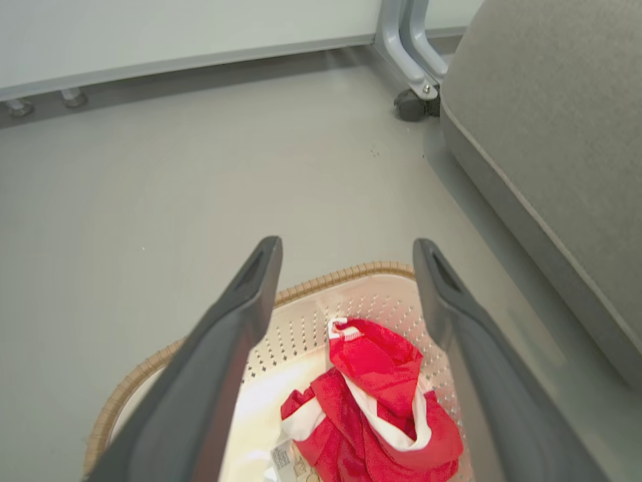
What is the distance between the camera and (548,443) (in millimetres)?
51

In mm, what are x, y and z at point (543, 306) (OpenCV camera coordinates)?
(319, 94, 452)

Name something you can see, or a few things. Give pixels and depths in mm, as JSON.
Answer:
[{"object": "grey seat", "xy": [611, 168], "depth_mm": 289}, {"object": "cream perforated basket", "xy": [350, 281], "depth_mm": 295}]

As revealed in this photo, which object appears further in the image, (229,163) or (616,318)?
(229,163)

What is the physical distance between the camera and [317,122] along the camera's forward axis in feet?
1.96

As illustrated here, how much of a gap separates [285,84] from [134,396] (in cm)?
59.4

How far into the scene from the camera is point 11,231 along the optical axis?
0.44 metres

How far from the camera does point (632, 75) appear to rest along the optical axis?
10.16 inches

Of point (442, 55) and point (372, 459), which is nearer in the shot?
point (372, 459)

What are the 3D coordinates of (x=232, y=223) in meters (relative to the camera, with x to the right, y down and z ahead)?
(-0.127, -0.025, 0.478)

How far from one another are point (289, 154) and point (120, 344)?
0.36 meters

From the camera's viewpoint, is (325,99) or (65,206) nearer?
(65,206)

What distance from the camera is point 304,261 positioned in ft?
1.50

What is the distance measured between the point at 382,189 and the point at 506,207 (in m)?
0.18

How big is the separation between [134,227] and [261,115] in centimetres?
29.1

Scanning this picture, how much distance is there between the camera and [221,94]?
616 mm

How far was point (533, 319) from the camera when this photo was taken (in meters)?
0.44

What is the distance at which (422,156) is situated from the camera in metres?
0.58
